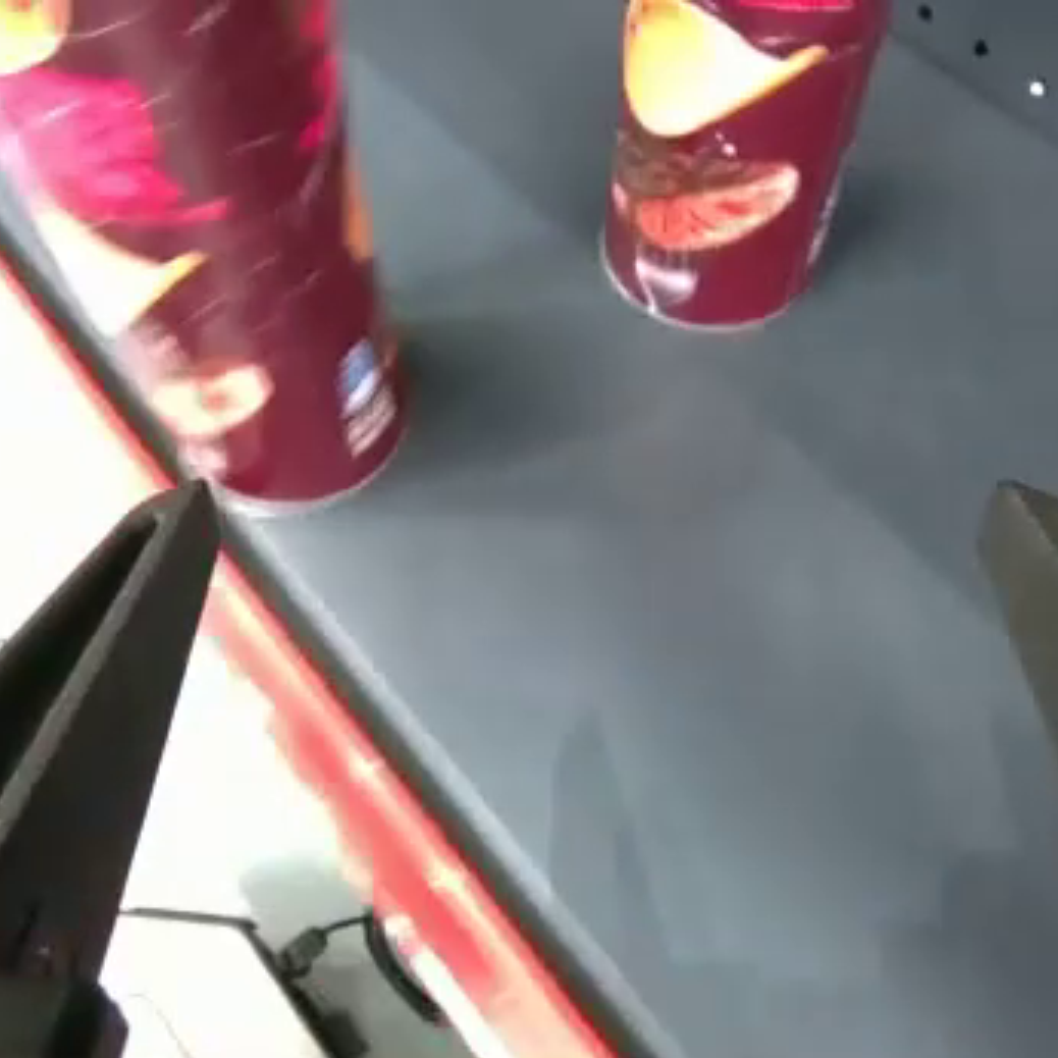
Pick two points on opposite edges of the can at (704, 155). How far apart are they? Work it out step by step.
Physical size ≈ 5.6 cm
Edge pixels: (616, 146), (838, 169)
Size in the image = √((838 - 616)² + (169 - 146)²) = 223 px
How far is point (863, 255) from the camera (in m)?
0.314
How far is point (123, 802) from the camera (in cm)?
9.6
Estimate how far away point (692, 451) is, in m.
0.283
